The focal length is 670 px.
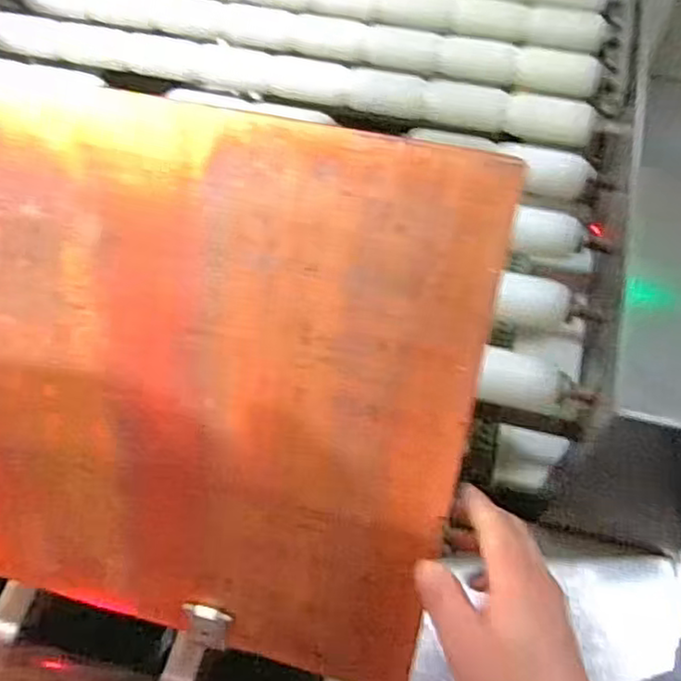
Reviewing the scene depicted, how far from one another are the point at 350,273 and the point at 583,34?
1.744 feet

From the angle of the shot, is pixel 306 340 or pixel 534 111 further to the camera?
pixel 534 111

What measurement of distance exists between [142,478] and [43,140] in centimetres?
24.3

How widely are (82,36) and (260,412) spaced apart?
23.93 inches

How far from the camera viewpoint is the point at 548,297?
57.4 centimetres

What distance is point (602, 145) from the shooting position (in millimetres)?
772

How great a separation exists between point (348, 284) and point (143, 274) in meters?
0.135

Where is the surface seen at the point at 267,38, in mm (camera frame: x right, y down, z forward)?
(-87, -367, 813)

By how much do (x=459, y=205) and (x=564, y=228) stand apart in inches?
11.78

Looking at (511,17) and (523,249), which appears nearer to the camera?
(523,249)

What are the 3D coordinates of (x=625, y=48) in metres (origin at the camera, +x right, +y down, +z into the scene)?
(0.312, -0.318, 0.713)

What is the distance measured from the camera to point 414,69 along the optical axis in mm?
790

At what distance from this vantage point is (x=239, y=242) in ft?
1.331

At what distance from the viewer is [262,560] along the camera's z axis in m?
0.500

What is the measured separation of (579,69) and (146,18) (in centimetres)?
51.7

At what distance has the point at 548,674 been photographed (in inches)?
14.44

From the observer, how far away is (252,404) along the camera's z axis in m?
0.451

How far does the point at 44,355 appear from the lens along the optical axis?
0.482m

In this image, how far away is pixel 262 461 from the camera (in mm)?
467

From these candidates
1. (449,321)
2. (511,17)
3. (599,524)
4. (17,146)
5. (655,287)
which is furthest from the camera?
(511,17)

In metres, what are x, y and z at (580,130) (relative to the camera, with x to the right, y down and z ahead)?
(0.248, -0.217, 0.676)

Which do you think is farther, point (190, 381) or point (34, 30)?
point (34, 30)

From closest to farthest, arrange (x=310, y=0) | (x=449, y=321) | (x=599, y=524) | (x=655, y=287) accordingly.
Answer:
1. (x=449, y=321)
2. (x=655, y=287)
3. (x=599, y=524)
4. (x=310, y=0)
